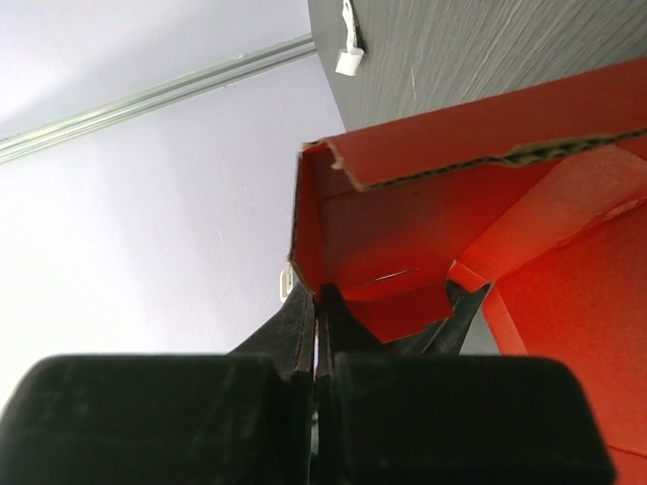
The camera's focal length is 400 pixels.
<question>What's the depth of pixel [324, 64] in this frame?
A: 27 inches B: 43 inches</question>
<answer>A</answer>
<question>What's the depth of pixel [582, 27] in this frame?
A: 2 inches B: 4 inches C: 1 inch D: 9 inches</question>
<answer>B</answer>
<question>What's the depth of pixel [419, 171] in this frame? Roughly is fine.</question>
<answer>3 inches</answer>
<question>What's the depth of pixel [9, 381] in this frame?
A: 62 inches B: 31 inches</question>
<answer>B</answer>
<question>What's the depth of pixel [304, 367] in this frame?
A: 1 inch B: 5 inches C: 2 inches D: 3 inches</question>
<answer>D</answer>
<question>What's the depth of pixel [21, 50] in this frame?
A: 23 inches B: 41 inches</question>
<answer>A</answer>
